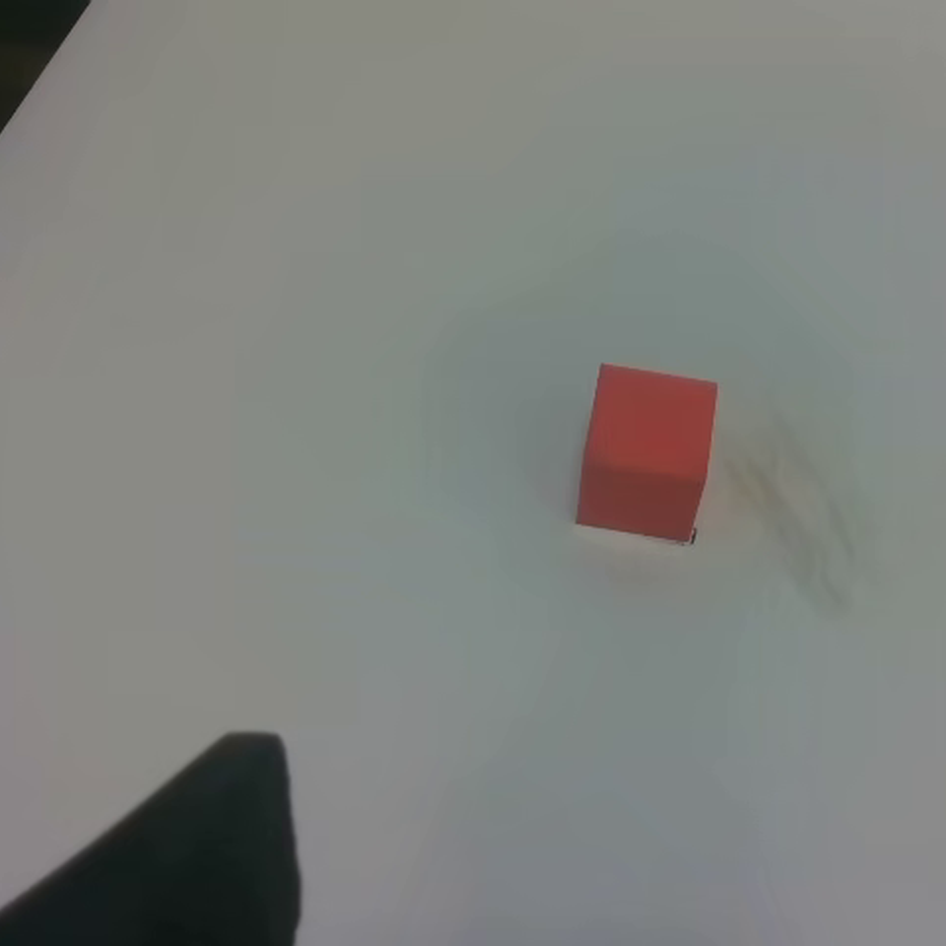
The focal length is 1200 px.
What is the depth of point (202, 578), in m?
0.382
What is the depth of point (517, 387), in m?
0.432
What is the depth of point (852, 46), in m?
0.552
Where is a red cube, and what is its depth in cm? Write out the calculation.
Location: (647, 450)
Edge pixels: (584, 443), (708, 464)
Size in the image = √((708 − 584)² + (464 − 443)²) = 126 px
Physical size ≈ 3.8 cm
Depth = focal length × physical size / size in the image = 1200 × 3.8 / 126 = 36.2 cm
